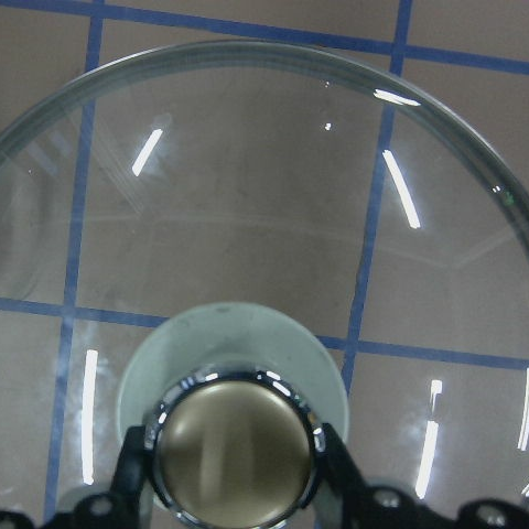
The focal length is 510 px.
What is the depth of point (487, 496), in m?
0.442
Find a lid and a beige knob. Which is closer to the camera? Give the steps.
Lid: pixel (281, 176), depth ≈ 38.1 cm
Beige knob: pixel (235, 462), depth ≈ 13.7 cm
Depths: 13.7 < 38.1
Closer to the camera: beige knob
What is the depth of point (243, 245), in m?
0.407
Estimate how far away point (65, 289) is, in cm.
40.3
